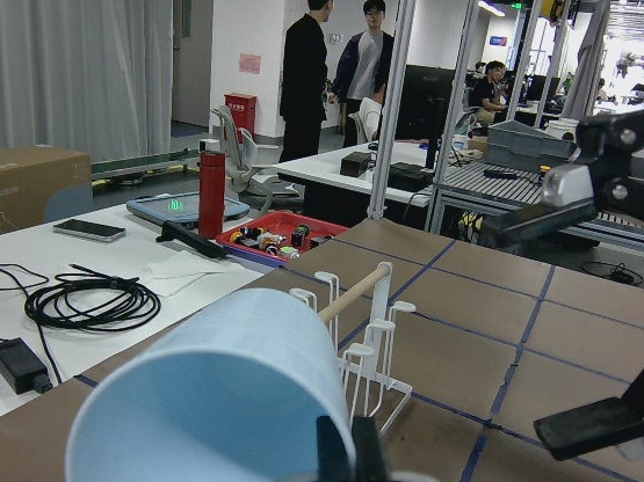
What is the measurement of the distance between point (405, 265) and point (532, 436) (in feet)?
1.774

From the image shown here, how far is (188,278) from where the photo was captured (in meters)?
1.150

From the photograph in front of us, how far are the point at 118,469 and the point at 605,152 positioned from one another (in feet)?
1.149

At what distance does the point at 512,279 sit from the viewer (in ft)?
3.841

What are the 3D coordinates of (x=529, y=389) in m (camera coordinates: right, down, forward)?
(0.299, 0.215, 0.774)

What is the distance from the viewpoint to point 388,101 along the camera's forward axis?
131.2cm

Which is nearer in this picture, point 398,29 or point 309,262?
point 309,262

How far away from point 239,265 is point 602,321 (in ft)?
2.504

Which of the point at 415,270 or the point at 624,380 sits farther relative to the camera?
the point at 415,270

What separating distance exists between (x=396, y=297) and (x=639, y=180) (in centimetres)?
63.4

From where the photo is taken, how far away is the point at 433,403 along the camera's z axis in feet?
2.351

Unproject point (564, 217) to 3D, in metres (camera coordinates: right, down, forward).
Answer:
(0.166, -0.016, 0.371)

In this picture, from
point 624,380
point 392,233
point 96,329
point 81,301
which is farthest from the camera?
point 392,233

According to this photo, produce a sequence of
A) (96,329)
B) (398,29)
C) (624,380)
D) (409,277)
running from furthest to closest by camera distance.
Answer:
(398,29), (409,277), (96,329), (624,380)

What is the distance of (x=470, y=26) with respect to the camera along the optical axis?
5.736 feet

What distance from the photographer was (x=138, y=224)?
1.426 meters

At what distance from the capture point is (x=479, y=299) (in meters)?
1.052

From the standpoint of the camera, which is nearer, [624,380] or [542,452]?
[542,452]

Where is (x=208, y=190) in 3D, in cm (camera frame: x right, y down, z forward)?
(-28.8, -12.8, 136.2)

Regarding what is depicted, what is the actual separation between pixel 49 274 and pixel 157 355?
1088 millimetres

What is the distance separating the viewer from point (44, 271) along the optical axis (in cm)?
110.7

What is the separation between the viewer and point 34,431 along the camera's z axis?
0.579 m

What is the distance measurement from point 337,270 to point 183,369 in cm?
92.5
